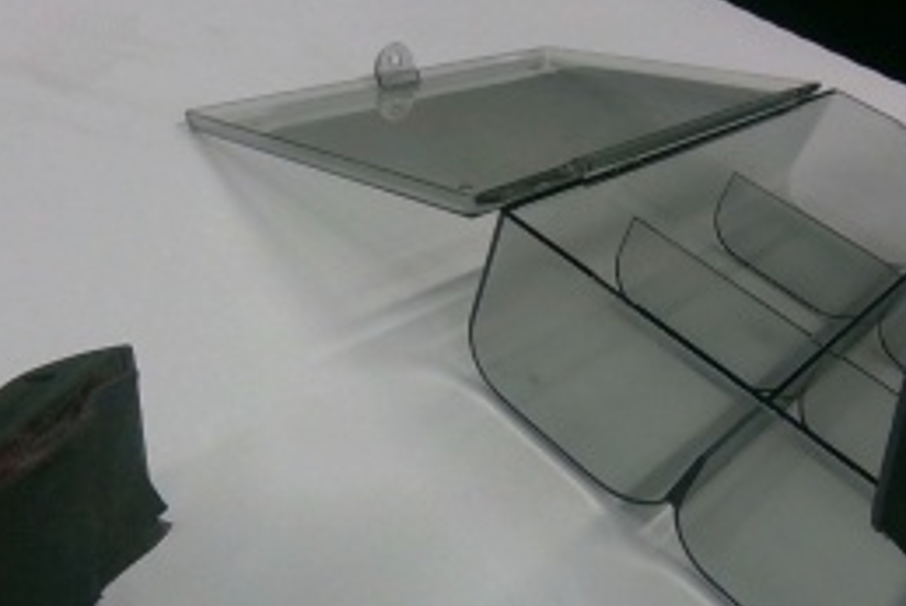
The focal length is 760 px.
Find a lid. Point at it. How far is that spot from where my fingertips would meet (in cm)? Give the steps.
Where the fingertips would meet: pixel (505, 405), depth ≈ 11.4 cm
Lid: pixel (473, 134), depth ≈ 27.4 cm
Forward = object depth - fingertip depth = 27.4 - 11.4 = 16.0 cm
Right of the fingertips ≈ 0.2 cm
Down from the fingertips ≈ -8.7 cm
Distance = √(forward² + right² + down²) = √(16.0² + 0.2² + (-8.7)²) = 18.2 cm
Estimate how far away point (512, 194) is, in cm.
16.3
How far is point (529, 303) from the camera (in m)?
0.16
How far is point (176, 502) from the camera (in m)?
0.14
